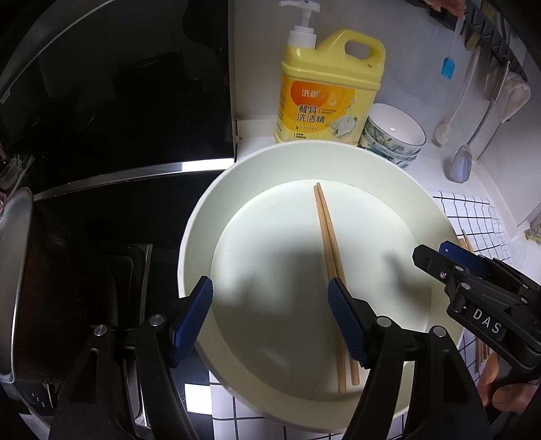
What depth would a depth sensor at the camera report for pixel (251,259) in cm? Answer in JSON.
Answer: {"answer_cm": 20.7}
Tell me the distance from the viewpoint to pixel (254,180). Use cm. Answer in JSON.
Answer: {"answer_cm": 22.9}
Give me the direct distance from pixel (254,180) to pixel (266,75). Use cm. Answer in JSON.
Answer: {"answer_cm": 19.4}
